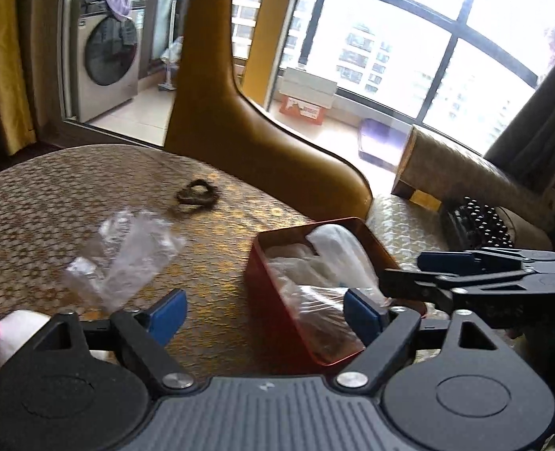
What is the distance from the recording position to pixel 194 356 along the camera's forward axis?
0.928 ft

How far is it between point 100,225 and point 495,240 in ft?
2.382

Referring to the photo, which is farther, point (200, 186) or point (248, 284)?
point (200, 186)

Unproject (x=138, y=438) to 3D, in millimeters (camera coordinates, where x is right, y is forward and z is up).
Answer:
(-24, 38, -37)

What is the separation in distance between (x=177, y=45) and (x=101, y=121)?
98.6 cm

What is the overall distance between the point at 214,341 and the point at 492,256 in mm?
283

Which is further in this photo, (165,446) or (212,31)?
(212,31)

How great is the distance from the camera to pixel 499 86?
1743mm

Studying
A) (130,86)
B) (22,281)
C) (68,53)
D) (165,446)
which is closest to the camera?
(165,446)

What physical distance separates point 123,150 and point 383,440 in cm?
59.4

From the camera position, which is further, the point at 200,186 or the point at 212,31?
the point at 212,31

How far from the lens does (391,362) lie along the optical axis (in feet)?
0.215

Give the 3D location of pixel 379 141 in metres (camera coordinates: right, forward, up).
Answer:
(0.776, 2.105, 0.635)

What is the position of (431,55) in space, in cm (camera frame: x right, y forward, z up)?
(121.7, 180.9, 131.2)

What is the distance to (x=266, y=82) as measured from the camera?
2.870 feet

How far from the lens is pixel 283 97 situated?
2071 millimetres

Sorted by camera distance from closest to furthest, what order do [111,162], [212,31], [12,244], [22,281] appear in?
[22,281]
[12,244]
[111,162]
[212,31]

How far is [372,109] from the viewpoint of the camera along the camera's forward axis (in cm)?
217.9

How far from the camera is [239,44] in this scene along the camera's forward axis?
213.8 cm

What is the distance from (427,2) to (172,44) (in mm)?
2050

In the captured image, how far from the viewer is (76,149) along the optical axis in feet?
1.562

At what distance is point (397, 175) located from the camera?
734mm

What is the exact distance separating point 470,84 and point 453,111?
0.291 m
